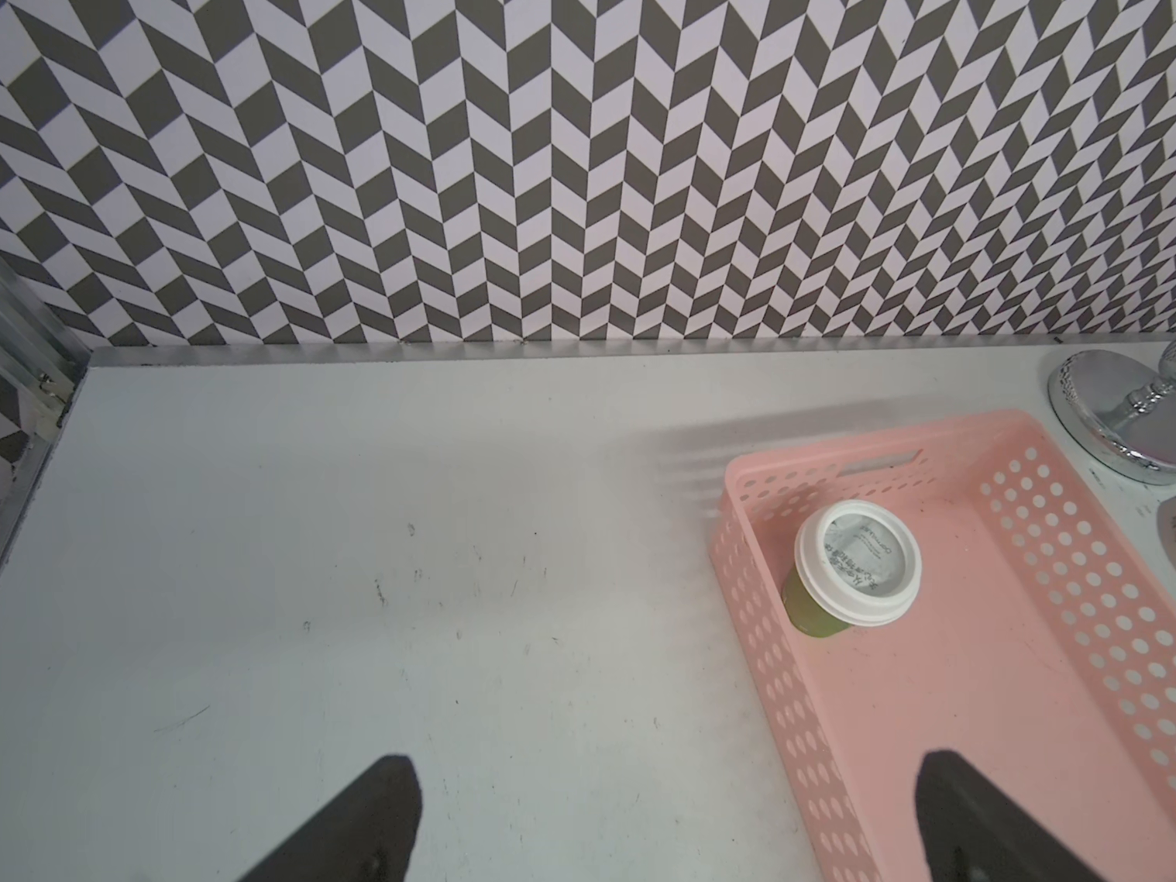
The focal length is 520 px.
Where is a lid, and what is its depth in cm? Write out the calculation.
Position in the image: (857, 558)
Edge pixels: (815, 599), (905, 525)
Size in the image = √((905 − 815)² + (599 − 525)²) = 117 px
Real size ≈ 7.3 cm
Depth = focal length × real size / size in the image = 520 × 7.3 / 117 = 32.4 cm
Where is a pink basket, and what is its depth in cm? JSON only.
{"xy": [1043, 664], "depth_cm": 37.2}
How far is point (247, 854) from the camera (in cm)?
25.1
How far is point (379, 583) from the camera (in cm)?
32.9
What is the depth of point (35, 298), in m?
0.36
